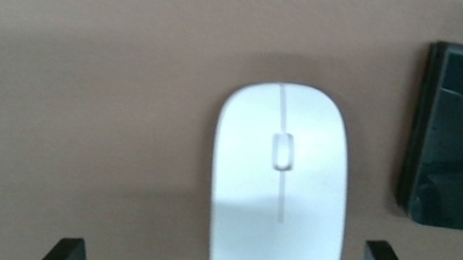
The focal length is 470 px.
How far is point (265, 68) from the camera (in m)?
0.213
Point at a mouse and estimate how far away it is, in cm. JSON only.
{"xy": [279, 183], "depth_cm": 19.8}
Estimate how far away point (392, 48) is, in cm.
21.6
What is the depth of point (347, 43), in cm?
21.4
